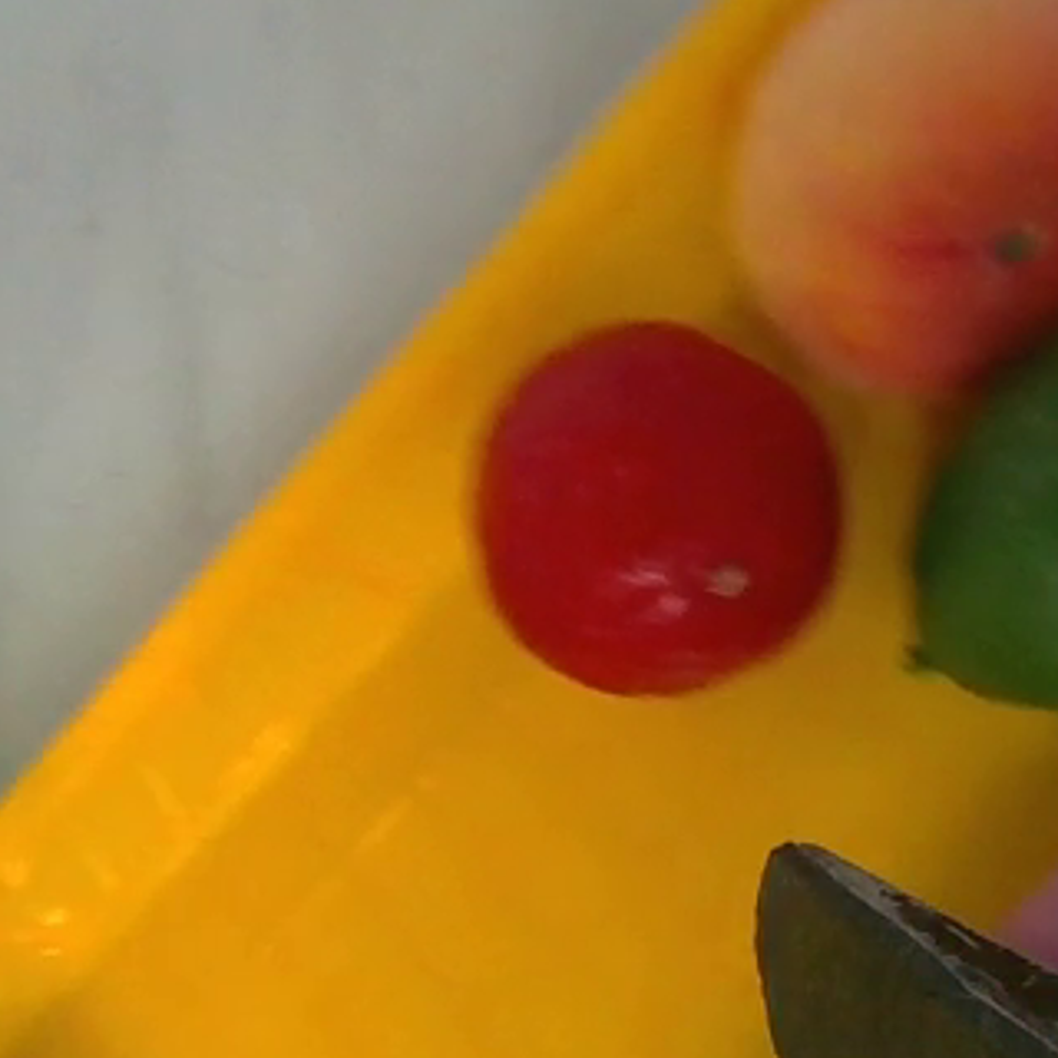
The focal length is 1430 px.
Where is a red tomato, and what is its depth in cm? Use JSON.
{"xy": [659, 477], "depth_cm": 25.3}
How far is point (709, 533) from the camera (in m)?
0.25
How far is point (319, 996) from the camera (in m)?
0.34
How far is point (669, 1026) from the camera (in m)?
0.30
